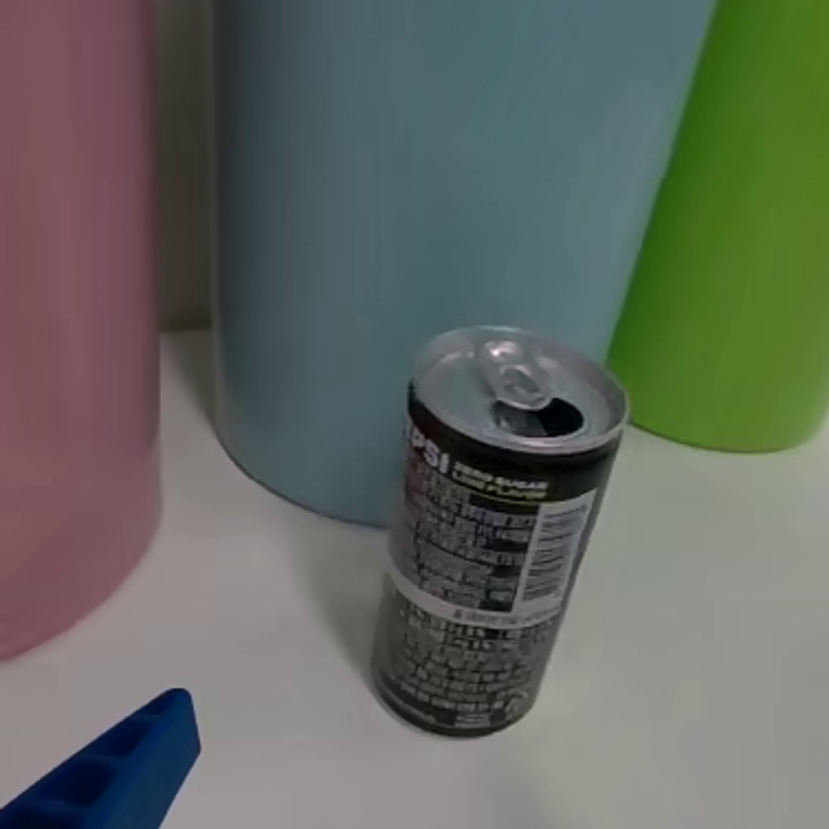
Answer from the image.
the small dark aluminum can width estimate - 4.7 cm
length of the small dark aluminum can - 11.2 cm
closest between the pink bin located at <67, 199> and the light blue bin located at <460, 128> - the pink bin
